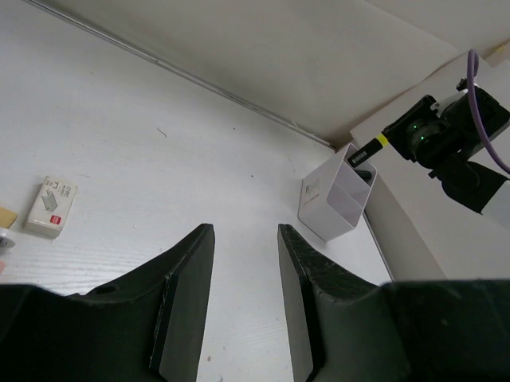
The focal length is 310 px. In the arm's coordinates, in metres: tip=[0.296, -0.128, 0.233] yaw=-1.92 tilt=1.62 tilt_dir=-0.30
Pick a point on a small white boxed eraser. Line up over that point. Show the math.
Small white boxed eraser: pixel (49, 214)
Going straight down, the gripper lands at: (87, 346)
Offset right in the picture ~ -0.079 m
Offset up in the picture ~ 0.099 m
Picture right, in the arm's axes = (cos(yaw), sin(yaw)) = (cos(-1.92), sin(-1.92)) = (-0.342, -0.940)
Picture up, in the arm's axes = (-sin(yaw), cos(yaw)) = (0.940, -0.342)
Move = offset right * picture right + offset up * picture up = -0.079 * (-0.342, -0.940) + 0.099 * (0.940, -0.342) = (0.120, 0.040) m
New position = tip + move = (0.296, -0.128) + (0.120, 0.040) = (0.416, -0.088) m
Distance to move = sqrt(0.120**2 + 0.040**2) = 0.126 m
Already lined up (within 0.02 m)? 0.126 >= 0.02, so no
